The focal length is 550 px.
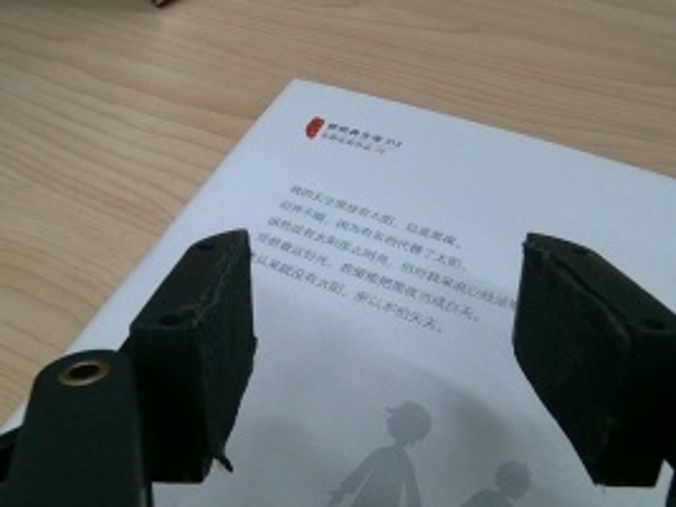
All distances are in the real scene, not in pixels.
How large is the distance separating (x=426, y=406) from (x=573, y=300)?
4.7cm

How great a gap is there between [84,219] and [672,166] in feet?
0.75

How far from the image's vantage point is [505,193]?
15.5cm

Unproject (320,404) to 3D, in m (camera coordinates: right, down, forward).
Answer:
(-0.004, 0.032, 0.117)

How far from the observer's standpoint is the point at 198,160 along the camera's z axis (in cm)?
22.1

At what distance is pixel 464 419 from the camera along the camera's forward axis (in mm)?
114

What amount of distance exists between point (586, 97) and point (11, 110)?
0.26 metres

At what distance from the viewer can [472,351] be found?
124 millimetres

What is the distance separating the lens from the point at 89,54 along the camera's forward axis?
268mm

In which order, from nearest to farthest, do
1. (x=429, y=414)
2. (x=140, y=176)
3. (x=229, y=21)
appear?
(x=429, y=414)
(x=140, y=176)
(x=229, y=21)

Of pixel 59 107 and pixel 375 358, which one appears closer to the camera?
pixel 375 358

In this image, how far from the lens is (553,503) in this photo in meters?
0.10

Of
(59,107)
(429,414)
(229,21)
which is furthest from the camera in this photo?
(229,21)

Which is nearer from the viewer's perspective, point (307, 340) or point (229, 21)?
point (307, 340)

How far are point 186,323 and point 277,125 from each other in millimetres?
118

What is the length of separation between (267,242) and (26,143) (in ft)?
0.47

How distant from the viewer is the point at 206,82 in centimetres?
25.3

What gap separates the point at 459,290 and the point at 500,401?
0.03m

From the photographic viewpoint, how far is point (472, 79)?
253 mm

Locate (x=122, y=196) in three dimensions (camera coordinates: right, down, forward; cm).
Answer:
(-8.2, -2.2, 20.9)

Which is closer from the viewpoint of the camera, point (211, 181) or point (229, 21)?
point (211, 181)

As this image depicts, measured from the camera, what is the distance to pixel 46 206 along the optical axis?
206 millimetres

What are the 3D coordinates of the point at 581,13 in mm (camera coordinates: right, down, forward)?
(129, -127, 290)
